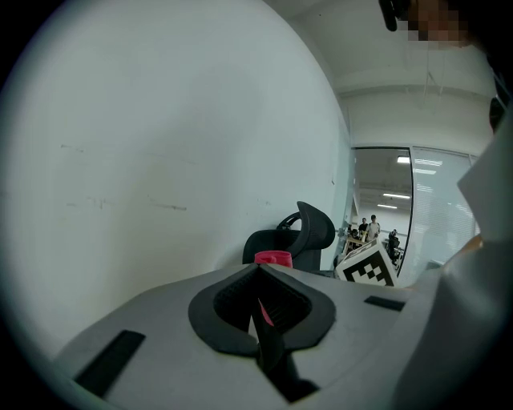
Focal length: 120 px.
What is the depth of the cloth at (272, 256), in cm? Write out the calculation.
Real span ≈ 6.4 cm
Edge pixels: (255, 255), (291, 259)
Span in the image = √((291 − 255)² + (259 − 255)²) = 36 px
Depth = focal length × real span ÷ span in the image = 120 × 6.4 ÷ 36 = 21.3 cm
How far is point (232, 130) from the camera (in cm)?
28.9
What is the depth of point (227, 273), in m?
0.09
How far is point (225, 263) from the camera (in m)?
0.32
